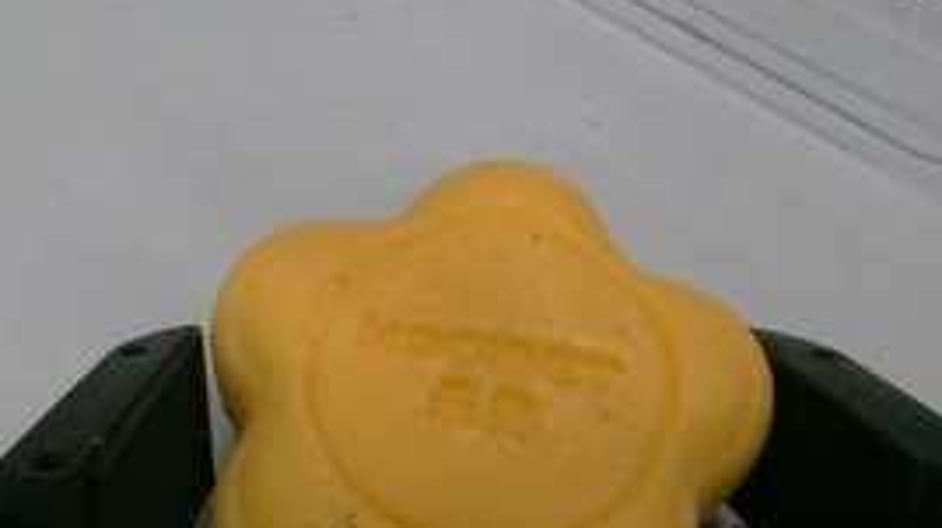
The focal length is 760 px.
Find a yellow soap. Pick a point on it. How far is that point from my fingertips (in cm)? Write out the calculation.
Where the fingertips would meet: pixel (458, 390), depth ≈ 11.2 cm
Yellow soap: pixel (499, 393), depth ≈ 7.7 cm
Ahead = object depth - fingertip depth = 7.7 - 11.2 = -3.5 cm
Right of the fingertips ≈ 0.1 cm
Down from the fingertips ≈ -0.2 cm
Total distance = √(ahead² + right² + down²) = √((-3.5)² + 0.1² + (-0.2)²) = 3.5 cm
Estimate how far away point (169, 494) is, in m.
0.079
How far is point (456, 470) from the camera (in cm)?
7.4
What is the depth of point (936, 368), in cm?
11.7
